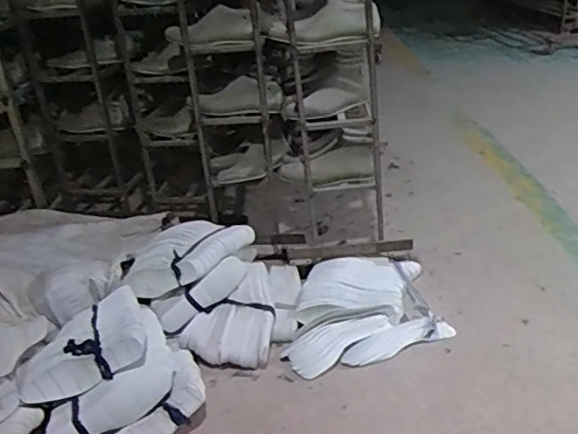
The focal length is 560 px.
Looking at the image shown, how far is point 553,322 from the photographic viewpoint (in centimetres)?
150.8

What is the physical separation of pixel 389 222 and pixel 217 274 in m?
0.843

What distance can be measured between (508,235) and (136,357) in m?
1.329

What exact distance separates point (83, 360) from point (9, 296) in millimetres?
478

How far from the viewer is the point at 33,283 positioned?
1.578 metres

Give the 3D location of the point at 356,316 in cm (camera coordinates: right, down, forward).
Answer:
(18.1, 26.7, 151.9)

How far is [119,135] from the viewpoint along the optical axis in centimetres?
207.7

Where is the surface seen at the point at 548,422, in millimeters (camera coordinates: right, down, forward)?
(558, 441, 1214)

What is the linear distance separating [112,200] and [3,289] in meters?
0.801

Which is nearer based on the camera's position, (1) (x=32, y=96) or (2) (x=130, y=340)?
(2) (x=130, y=340)

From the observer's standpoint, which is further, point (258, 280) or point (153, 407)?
point (258, 280)

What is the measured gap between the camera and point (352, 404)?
1.313 metres

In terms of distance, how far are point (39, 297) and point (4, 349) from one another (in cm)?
26.3

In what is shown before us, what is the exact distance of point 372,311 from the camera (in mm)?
1532

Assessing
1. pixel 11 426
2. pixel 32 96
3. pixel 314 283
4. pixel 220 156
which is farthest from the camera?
pixel 32 96

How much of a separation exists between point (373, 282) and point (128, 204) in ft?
3.932

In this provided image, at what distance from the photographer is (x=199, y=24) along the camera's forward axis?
1.516 metres

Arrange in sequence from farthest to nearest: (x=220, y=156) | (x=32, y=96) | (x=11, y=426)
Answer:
(x=32, y=96) > (x=220, y=156) > (x=11, y=426)

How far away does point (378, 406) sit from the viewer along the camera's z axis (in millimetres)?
1301

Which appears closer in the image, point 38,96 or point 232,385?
point 232,385

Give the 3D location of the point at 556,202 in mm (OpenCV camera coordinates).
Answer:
(1010, -54, 2132)

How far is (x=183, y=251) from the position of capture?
1526mm

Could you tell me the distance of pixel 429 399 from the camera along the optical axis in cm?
130.2
